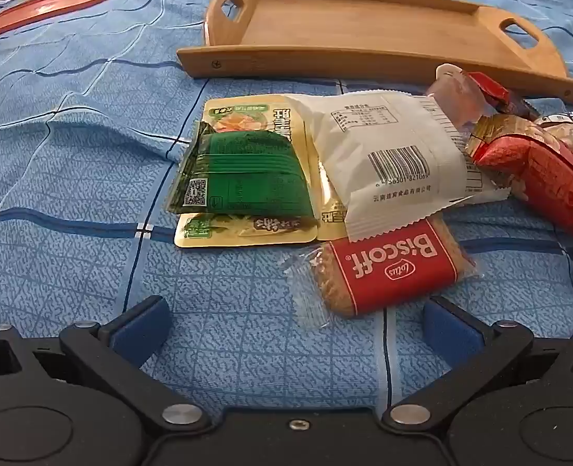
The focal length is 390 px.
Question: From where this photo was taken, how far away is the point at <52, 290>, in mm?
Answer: 153mm.

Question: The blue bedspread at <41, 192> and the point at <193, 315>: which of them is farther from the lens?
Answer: The blue bedspread at <41, 192>.

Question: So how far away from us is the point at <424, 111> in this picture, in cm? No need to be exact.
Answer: 20cm.

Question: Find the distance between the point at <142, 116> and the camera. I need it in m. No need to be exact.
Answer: 0.25m.

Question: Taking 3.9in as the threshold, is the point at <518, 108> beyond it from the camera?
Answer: Yep.

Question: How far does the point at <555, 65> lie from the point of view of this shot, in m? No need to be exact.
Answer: 0.29m.

